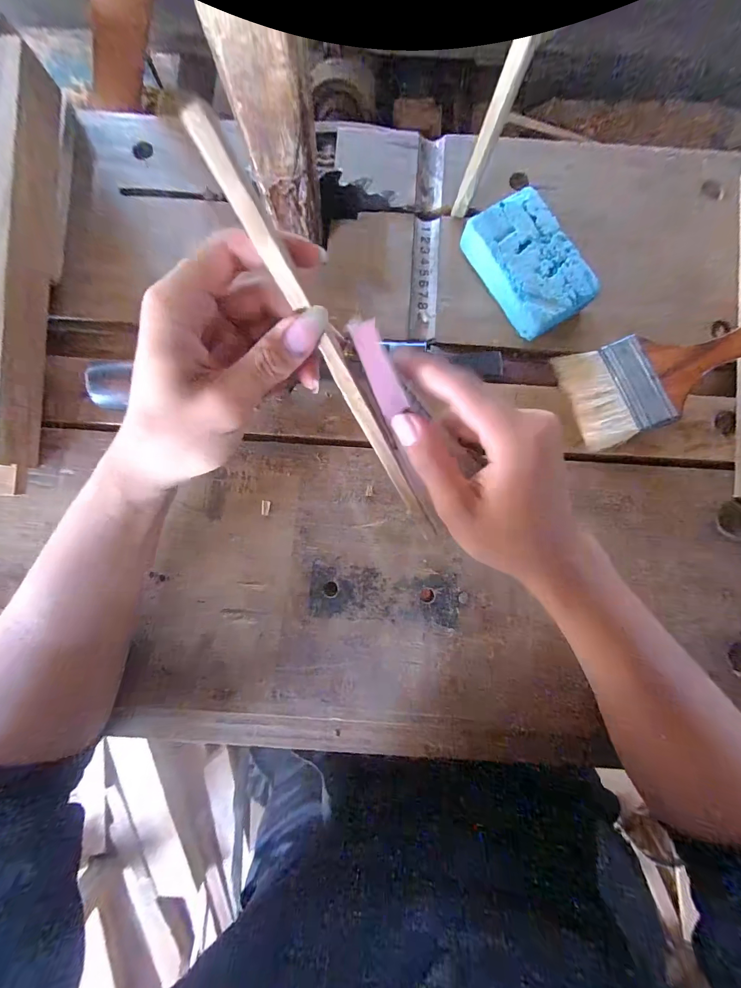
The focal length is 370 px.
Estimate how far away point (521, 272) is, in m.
0.279
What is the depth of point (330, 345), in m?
0.189
